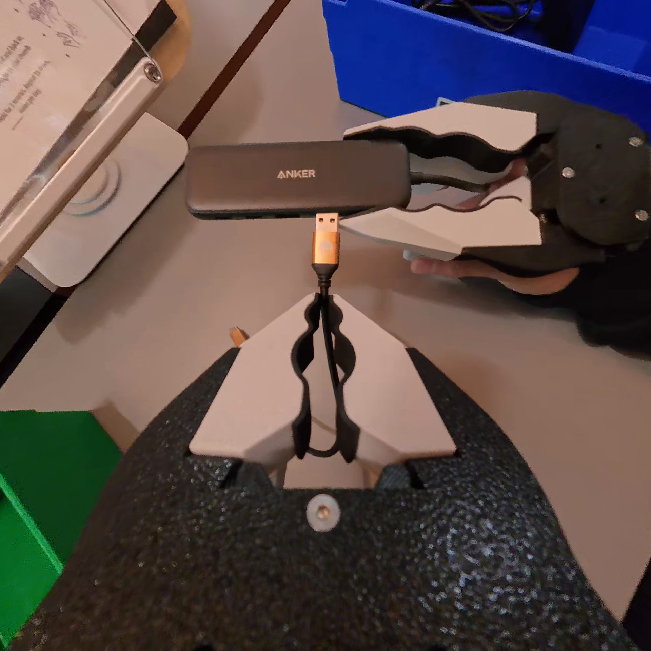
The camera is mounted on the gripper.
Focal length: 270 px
**Tell me how far into the scene the blue bin at <458, 56> sits, measured from the camera.
A: 34.6 in B: 17.0 in C: 8.4 in D: 70.3 in**
C

**Next: the orange USB plug at <326, 243> or the grey table at <176, 317>, which is closer to the camera?
A: the orange USB plug B: the grey table**
A

**What is the distance between the camera and the dark grey hub at <297, 179>?
A: 11.1 in B: 5.6 in**
B

**Give me the depth of the point at <179, 397>.
A: 3.1 in B: 5.8 in**
A

**what is distance of the point at <383, 550> to the camera
A: 6.1 in B: 1.8 in C: 1.0 in D: 3.3 in**
B

**How far off is the point at <67, 314> from whoever took this picture?
A: 24.5 in B: 50.0 in C: 101.9 in D: 12.0 in**
D

**If I'm looking through this camera, how far away is the point at <5, 360>?
A: 5.3 in B: 18.0 in C: 8.0 in D: 12.0 in**
D

**Given the point at <111, 43> and the point at <257, 436>, return the one farther from the camera.
A: the point at <111, 43> B: the point at <257, 436>**
A

